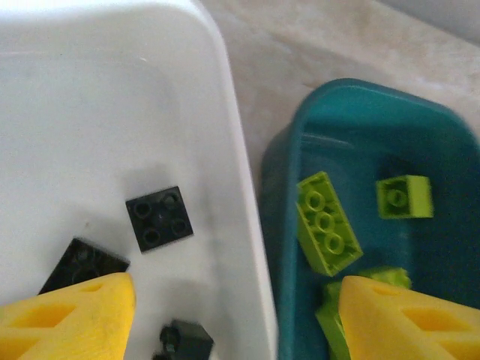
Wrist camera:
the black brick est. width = 0.03 meters.
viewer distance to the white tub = 0.18 meters.
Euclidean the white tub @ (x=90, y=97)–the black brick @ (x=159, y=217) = 0.09 meters.
